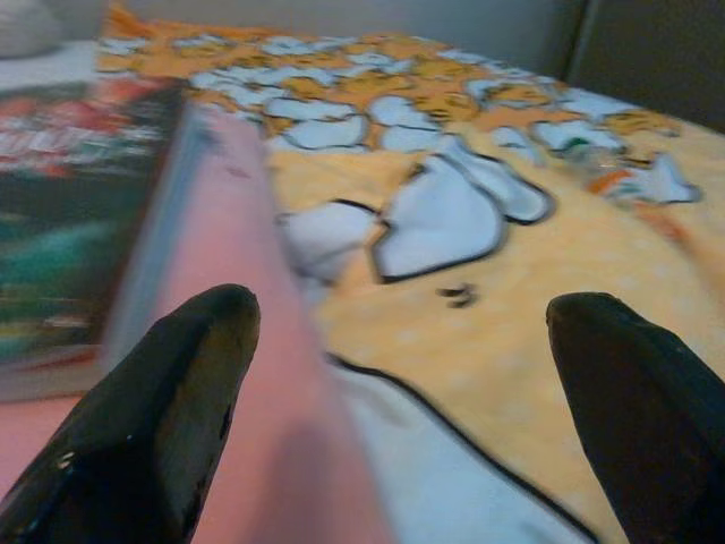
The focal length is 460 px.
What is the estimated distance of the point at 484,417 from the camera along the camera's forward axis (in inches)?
9.42

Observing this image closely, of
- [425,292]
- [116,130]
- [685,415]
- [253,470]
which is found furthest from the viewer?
[425,292]

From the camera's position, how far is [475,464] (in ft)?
0.749

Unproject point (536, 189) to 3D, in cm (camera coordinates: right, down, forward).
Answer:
(13.5, -6.7, 36.6)

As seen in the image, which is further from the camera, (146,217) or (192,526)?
(146,217)

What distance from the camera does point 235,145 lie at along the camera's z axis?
0.968ft

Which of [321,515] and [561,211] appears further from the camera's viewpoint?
[561,211]

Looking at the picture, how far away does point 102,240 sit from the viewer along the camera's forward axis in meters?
0.162

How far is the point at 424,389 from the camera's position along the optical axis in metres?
0.246

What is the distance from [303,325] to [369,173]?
26.1 cm

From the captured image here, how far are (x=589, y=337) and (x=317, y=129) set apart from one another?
1.871 ft

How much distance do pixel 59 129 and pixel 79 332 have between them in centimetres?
14.4

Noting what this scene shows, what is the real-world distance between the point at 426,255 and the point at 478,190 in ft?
0.264

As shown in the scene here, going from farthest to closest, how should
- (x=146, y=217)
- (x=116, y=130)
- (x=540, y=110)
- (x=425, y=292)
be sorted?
(x=540, y=110) → (x=425, y=292) → (x=116, y=130) → (x=146, y=217)

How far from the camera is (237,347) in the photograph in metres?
0.091

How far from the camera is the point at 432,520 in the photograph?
211 millimetres

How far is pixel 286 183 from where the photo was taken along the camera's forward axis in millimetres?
411

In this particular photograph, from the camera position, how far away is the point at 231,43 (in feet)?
3.390

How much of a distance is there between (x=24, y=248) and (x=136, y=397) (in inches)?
5.12

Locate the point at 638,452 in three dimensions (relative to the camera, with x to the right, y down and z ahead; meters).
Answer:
(0.042, 0.027, 0.071)

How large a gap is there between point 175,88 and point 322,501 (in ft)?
0.776

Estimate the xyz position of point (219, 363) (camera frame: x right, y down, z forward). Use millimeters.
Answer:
(-25, 15, 80)

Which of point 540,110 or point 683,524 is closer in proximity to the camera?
point 683,524
